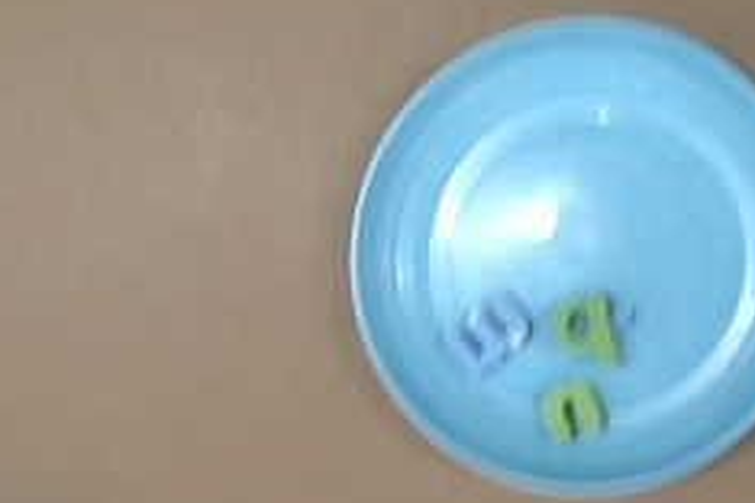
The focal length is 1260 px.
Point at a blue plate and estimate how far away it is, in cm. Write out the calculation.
Position in the image: (592, 217)
Edge pixels: (587, 17), (587, 494)
Size in the image = 494 - 17 = 477 px
Actual size ≈ 20.3 cm
Depth = focal length × actual size / size in the image = 1260 × 20.3 / 477 = 53.6 cm
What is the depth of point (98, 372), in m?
0.60
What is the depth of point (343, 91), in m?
0.56
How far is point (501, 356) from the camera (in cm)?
55.8
